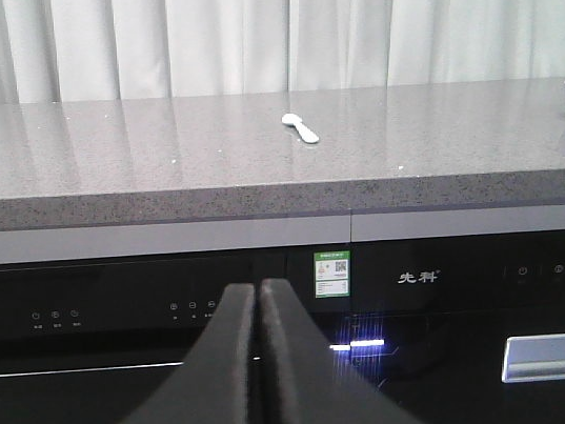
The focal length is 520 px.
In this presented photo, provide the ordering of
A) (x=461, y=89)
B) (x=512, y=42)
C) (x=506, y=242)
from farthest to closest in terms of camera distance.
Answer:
(x=512, y=42) → (x=461, y=89) → (x=506, y=242)

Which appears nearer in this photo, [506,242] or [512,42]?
[506,242]

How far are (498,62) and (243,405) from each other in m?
1.325

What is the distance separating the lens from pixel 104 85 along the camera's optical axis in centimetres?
118.6

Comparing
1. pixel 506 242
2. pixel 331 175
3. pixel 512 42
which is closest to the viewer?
pixel 331 175

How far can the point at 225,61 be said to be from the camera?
119.6 cm

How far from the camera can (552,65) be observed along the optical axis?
4.127 feet

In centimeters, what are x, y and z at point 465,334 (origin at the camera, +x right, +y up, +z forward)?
(24.7, -16.5, 74.3)

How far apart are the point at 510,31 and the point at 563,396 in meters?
0.805

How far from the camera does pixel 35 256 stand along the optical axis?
0.640 meters

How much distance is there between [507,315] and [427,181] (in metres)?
0.240

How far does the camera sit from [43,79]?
1.191 m

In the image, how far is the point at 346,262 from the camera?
0.686 m

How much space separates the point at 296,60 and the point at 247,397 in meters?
1.170

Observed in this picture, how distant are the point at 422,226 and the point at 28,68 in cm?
97.7

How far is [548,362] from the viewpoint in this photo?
77.4cm

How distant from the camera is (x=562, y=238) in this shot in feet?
2.291

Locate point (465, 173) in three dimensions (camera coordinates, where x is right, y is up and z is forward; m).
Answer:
(0.216, 0.047, 0.637)

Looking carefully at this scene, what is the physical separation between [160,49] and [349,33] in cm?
43.0

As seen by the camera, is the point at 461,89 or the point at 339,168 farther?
the point at 461,89

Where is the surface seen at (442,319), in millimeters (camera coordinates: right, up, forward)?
(214, -144, 732)

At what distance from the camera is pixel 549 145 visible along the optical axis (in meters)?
0.729

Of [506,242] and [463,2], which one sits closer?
[506,242]
